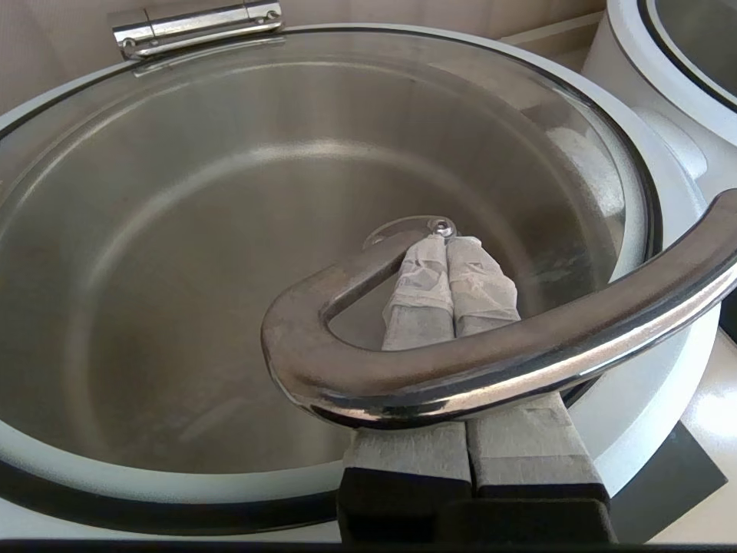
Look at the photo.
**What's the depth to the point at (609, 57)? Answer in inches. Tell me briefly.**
About 15.2 inches from the camera.

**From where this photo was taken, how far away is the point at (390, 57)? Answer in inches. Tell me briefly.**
About 12.4 inches.

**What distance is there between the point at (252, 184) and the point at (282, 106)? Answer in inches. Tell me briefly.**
Roughly 2.1 inches in a straight line.

